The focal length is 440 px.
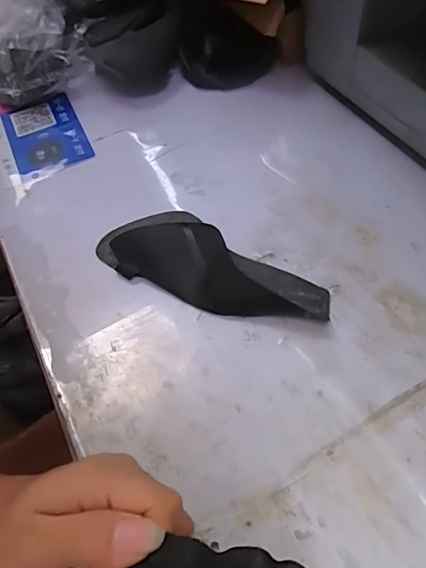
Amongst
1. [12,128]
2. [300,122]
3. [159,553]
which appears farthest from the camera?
[12,128]

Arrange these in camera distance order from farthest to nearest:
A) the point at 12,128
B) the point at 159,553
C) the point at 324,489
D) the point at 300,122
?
1. the point at 12,128
2. the point at 300,122
3. the point at 324,489
4. the point at 159,553

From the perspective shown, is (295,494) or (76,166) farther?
(76,166)

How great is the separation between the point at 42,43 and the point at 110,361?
493 millimetres

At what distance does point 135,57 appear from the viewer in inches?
25.87

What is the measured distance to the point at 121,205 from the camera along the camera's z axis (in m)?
0.581

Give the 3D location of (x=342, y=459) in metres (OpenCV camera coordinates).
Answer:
(0.105, 0.141, 0.358)

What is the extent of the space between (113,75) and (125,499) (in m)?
0.627

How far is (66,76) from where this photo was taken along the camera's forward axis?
2.084ft

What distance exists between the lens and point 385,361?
1.306 feet

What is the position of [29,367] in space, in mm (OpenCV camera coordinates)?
(-452, 205, 1090)

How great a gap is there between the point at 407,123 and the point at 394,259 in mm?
145

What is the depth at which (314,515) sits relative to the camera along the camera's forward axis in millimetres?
340

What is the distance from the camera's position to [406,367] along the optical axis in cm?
39.3

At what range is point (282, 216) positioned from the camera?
492 millimetres

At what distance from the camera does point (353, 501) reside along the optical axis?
1.117ft

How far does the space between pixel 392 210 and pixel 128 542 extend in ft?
1.364

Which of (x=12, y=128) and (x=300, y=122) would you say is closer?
(x=300, y=122)

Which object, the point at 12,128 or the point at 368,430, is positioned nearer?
the point at 368,430

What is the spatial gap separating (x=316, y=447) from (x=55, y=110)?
23.14 inches

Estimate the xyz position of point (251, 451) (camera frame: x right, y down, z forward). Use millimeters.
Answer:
(32, 139, 368)

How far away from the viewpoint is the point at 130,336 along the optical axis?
439 mm

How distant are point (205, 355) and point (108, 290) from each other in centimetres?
13.2
